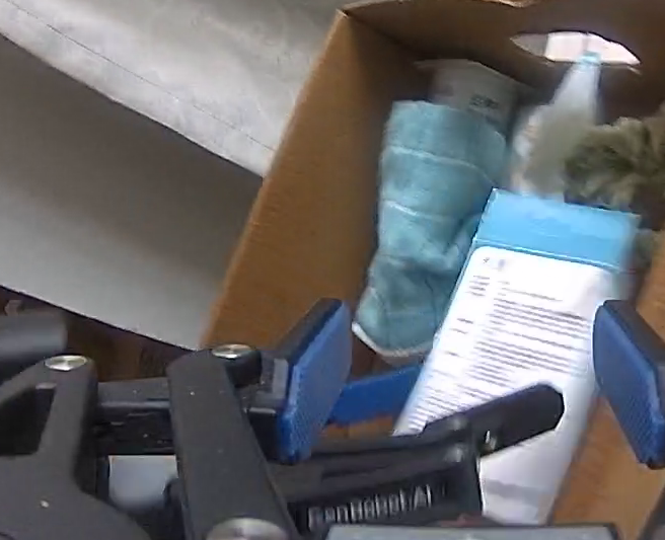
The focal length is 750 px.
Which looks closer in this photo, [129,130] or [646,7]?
[646,7]

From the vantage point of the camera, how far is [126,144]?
0.81 m

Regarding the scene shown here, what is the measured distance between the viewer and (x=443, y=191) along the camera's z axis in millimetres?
392

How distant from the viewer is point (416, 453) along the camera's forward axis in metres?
0.23

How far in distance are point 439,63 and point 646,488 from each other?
0.30 metres

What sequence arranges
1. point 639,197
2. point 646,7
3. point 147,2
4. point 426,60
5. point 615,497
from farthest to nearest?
point 147,2 > point 426,60 > point 639,197 > point 646,7 > point 615,497

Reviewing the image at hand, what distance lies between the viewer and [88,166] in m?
0.80

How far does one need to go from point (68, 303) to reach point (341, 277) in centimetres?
47.9

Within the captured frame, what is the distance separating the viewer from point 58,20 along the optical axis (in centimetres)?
64.0

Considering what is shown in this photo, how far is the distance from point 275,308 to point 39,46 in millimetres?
352

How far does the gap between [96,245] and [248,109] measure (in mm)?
238

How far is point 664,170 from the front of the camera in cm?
30.7

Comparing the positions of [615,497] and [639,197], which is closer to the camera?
[615,497]

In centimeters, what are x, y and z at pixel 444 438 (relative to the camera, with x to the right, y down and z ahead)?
(3.4, 5.4, 23.5)

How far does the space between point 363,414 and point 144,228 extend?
0.58 metres

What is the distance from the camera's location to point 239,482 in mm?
73

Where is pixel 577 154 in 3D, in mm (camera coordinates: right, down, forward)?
(116, -54, 344)

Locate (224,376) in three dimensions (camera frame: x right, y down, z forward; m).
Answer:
(-0.014, 0.014, 0.098)

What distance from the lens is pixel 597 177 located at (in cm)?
33.6

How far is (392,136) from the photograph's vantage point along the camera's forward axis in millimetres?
433

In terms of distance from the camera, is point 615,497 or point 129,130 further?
point 129,130

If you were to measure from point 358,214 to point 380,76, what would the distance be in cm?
8.5

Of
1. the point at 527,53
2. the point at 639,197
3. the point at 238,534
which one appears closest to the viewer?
the point at 238,534
